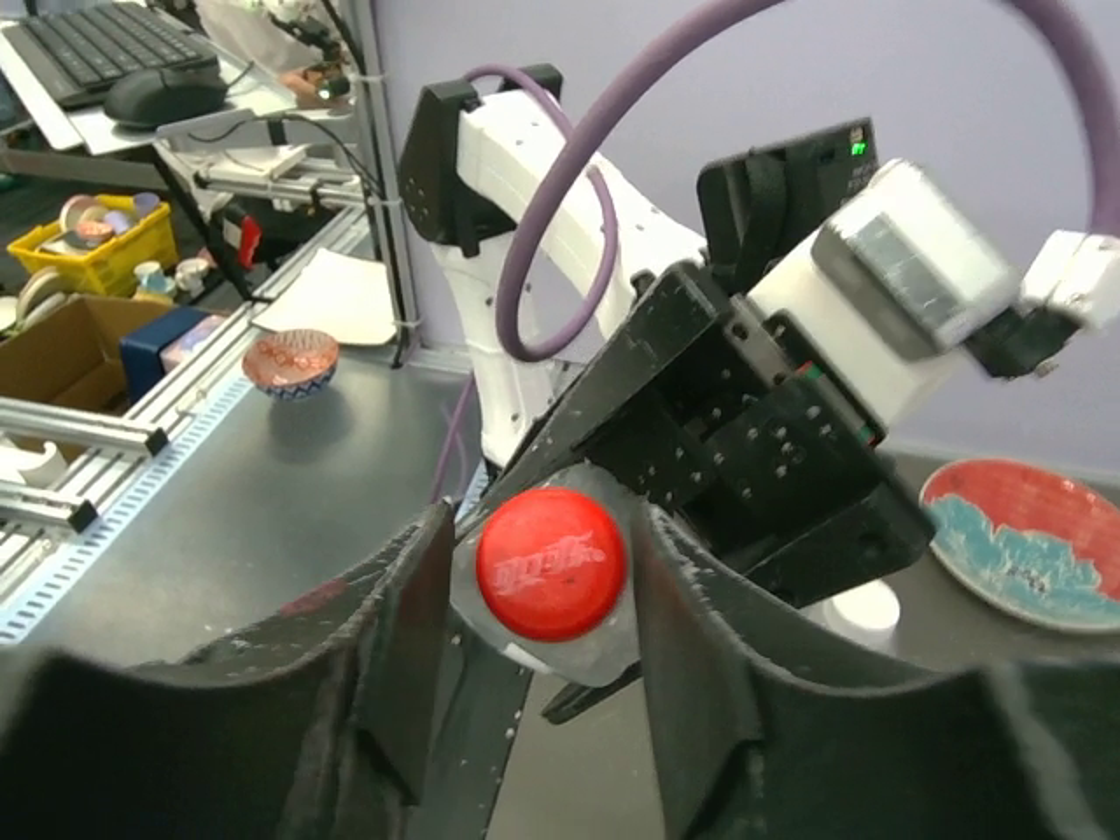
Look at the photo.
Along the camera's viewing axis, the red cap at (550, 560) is 0.13 meters out.
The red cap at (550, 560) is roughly 0.03 meters across.
